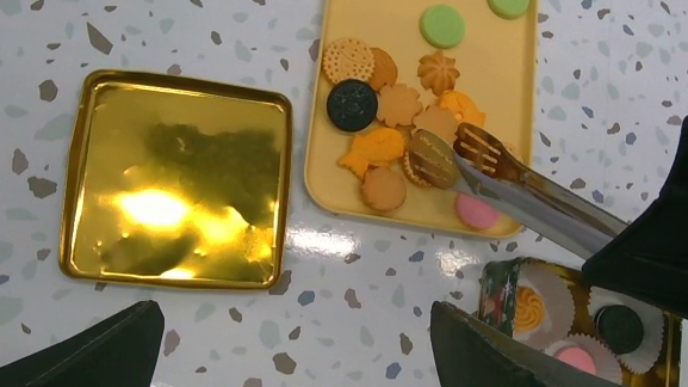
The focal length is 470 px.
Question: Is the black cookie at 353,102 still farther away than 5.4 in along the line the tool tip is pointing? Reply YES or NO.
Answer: YES.

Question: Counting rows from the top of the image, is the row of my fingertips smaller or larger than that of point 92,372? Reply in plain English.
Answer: The row number is smaller for the fingertips.

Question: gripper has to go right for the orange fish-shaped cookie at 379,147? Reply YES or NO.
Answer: YES.

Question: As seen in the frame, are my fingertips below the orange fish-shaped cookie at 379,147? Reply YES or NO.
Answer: YES.

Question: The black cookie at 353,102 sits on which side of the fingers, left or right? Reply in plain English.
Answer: Horizontally, the black cookie at 353,102 is offset from the gripper to the right.

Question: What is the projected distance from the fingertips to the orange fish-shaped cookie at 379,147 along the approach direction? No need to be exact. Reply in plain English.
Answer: Counting only the direction the gripper points, the orange fish-shaped cookie at 379,147 is ahead of the jaw tips by 25 cm.

